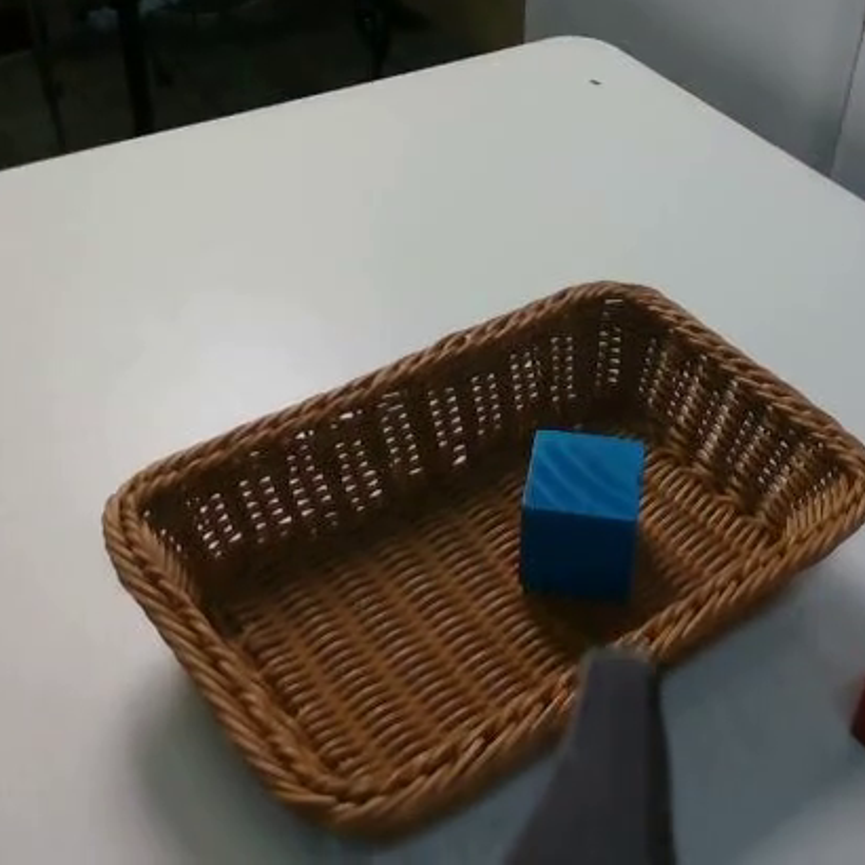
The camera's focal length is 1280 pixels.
(1) How much jaw opening does the blue cube located at (x=583, y=511) require? (in inches) Return JSON.
Solution: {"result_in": 1.9}
(2) Tell me the distance between the basket located at (x=133, y=539) and the blue cube located at (x=583, y=511). (in inches) Return JSON.
Solution: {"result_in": 7.0}
(3) What's the camera's distance to the blue cube located at (x=583, y=511)? (in inches) Return JSON.
Solution: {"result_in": 21.0}
